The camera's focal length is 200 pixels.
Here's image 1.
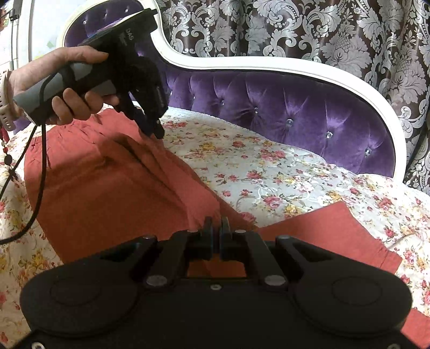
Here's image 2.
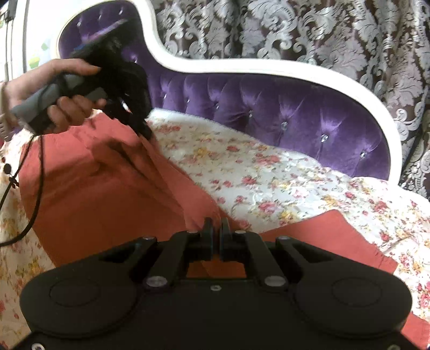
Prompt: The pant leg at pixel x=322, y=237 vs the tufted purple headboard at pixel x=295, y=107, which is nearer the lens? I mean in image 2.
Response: The pant leg.

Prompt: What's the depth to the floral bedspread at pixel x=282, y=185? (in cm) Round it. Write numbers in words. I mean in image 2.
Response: Thirty-four centimetres.

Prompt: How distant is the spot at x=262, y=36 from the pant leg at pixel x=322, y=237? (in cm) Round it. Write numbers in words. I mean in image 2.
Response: Forty-nine centimetres.

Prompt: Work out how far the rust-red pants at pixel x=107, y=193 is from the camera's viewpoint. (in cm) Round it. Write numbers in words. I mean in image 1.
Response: Twenty-six centimetres.

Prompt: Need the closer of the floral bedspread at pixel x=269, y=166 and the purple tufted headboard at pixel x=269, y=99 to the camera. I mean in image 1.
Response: The floral bedspread.

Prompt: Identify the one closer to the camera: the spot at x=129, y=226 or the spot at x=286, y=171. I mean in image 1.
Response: The spot at x=129, y=226.

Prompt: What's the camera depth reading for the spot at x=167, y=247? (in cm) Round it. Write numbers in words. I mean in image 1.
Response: Eight centimetres.

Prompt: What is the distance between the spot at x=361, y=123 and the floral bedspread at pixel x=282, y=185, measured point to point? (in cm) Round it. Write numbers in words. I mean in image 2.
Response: Twenty-six centimetres.

